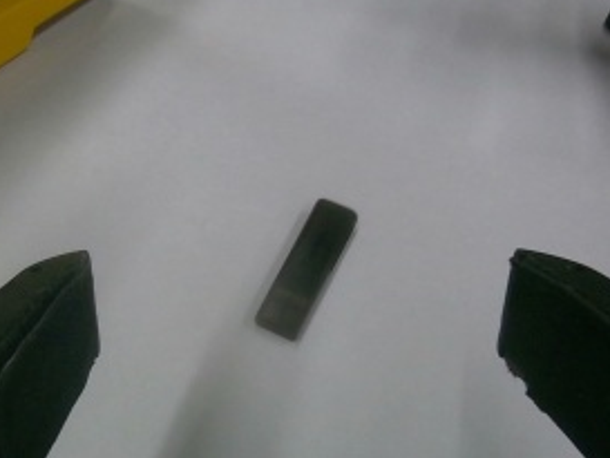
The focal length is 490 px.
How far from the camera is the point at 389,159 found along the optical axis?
24.1 cm

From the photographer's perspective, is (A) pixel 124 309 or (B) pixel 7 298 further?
(A) pixel 124 309

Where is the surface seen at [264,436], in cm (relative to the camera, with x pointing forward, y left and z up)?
(14.8, 1.3, -6.5)

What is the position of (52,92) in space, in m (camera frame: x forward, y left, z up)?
(0.230, 0.126, 0.068)

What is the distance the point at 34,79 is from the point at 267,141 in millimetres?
123

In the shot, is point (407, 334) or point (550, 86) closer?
point (407, 334)

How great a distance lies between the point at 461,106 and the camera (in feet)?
0.915

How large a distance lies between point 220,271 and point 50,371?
11.3 centimetres

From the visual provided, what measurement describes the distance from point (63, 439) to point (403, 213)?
15.9 cm

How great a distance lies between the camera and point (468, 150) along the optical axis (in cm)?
25.5

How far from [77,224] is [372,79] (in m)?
0.181

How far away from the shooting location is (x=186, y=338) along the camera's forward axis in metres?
0.163

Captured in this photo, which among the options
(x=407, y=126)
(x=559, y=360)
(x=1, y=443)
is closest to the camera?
(x=1, y=443)

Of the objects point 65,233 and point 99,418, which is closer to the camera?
point 99,418

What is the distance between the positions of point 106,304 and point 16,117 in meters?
0.114

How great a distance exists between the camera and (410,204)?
8.83 inches

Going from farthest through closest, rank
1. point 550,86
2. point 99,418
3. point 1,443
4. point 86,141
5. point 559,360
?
point 550,86 > point 86,141 > point 99,418 > point 559,360 > point 1,443

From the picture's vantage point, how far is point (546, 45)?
0.336 m

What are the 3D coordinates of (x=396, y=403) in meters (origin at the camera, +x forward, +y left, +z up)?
(0.164, -0.030, -0.058)

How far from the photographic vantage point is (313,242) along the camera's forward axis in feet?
0.635

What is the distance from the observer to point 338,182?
0.225m

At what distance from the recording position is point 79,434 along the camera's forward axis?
13.7 centimetres
